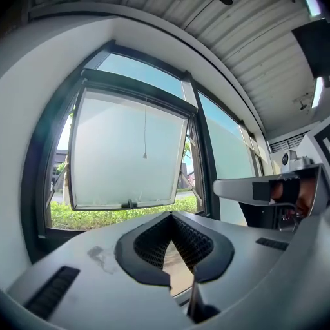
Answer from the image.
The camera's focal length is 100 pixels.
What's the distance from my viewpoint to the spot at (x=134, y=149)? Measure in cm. 66.3cm
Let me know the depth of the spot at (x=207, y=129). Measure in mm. 706mm
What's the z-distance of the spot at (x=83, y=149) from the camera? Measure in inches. 19.9in
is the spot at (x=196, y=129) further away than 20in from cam yep
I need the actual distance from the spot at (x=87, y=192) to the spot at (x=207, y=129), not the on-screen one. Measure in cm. 98.9cm
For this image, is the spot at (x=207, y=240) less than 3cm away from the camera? nope
